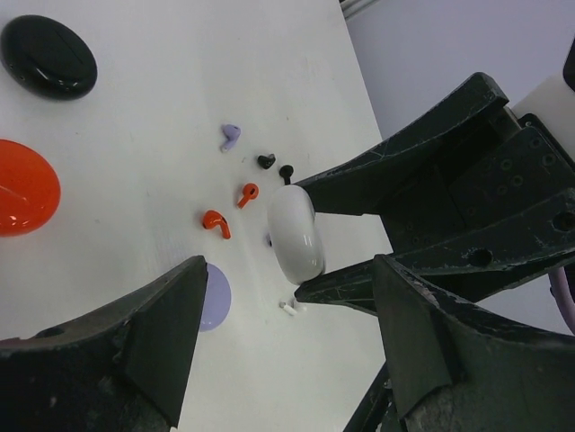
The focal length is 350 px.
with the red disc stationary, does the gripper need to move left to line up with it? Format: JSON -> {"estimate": true}
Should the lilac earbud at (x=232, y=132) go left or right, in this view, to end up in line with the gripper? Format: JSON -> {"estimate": "right"}
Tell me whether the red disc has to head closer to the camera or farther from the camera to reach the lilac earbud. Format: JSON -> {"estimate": "farther"}
